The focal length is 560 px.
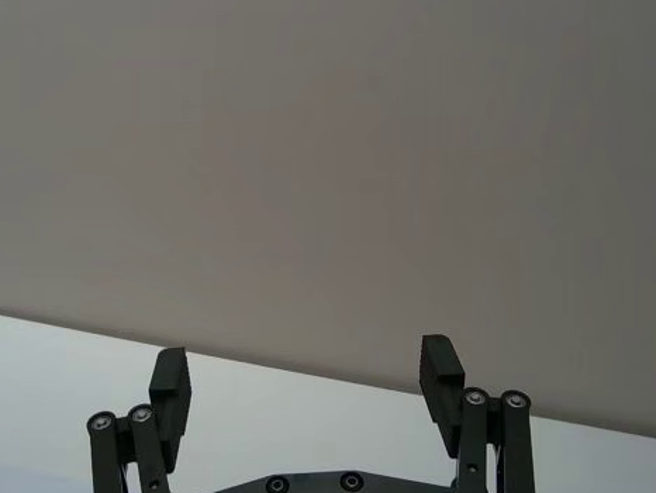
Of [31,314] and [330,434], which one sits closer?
[330,434]

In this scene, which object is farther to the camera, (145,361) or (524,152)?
(145,361)

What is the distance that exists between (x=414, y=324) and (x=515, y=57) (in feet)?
0.69

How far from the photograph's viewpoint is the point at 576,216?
1.274 ft

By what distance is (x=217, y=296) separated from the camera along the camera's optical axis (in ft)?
1.54

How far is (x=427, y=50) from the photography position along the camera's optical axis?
1.190ft

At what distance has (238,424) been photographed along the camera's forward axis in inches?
15.94

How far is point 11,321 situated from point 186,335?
0.17m

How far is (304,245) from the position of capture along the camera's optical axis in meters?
0.43

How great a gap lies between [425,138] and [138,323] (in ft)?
0.99

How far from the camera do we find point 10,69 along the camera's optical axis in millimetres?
426

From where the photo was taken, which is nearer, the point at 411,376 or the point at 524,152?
the point at 524,152

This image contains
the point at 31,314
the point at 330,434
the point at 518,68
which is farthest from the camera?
the point at 31,314

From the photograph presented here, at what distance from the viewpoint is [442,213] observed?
405mm

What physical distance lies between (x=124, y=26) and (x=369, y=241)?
244mm

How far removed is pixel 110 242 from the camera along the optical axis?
47.1 cm

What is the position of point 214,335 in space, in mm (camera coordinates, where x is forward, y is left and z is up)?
(485, 100, -78)

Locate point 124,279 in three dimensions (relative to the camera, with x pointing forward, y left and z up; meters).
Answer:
(0.482, 0.180, -0.029)

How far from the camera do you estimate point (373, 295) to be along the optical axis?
44.0cm

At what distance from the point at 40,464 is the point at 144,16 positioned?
0.32 m

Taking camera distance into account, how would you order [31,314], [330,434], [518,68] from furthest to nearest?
[31,314]
[330,434]
[518,68]

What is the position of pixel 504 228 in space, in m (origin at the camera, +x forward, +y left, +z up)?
(0.401, -0.125, 0.013)

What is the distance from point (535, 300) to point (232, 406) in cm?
23.8
